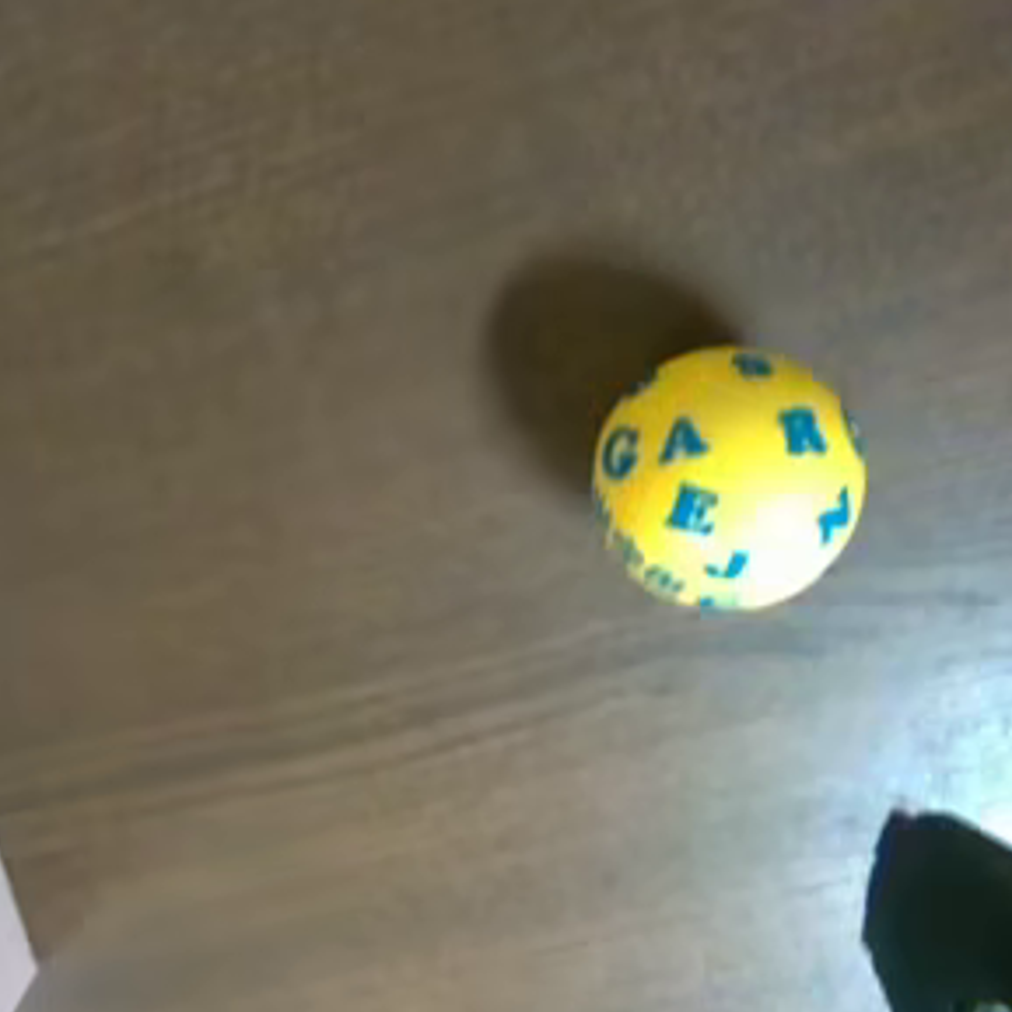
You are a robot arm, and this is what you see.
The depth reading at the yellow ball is 26 centimeters.
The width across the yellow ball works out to 6 centimeters.
